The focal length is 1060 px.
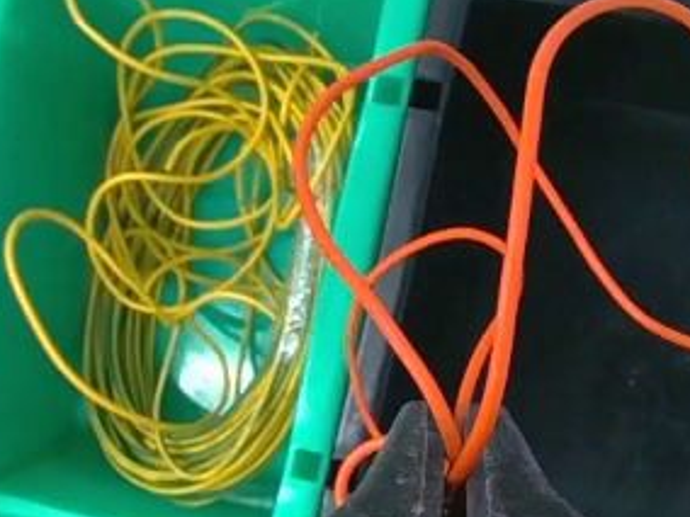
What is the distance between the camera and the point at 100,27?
0.307 meters

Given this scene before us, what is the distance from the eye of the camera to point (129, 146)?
32.1cm

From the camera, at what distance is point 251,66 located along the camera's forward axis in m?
0.293

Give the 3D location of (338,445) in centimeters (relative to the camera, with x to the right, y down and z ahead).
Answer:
(-0.1, 4.3, 24.0)

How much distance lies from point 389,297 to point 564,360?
8.1 cm

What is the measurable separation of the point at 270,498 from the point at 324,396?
0.220 ft

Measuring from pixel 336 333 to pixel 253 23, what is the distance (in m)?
0.094

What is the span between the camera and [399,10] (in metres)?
0.248

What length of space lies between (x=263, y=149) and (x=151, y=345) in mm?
73

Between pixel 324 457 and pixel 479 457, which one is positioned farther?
pixel 324 457

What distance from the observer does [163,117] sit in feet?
1.039

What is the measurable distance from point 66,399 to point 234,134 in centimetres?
9.6

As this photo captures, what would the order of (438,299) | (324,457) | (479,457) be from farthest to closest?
(438,299), (324,457), (479,457)

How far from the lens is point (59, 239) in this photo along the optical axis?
314mm

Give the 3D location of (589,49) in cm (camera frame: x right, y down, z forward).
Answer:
(6.4, -5.4, 27.2)

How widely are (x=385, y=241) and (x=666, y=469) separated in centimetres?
11.3

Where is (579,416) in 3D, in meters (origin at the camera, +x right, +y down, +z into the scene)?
(0.068, 0.046, 0.298)

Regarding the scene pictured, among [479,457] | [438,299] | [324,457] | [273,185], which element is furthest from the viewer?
[273,185]

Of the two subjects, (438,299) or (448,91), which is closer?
(448,91)

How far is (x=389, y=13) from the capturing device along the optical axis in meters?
0.249

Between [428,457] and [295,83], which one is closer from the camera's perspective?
[428,457]

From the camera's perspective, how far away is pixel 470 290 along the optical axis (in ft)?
0.967

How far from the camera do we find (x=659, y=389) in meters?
0.292
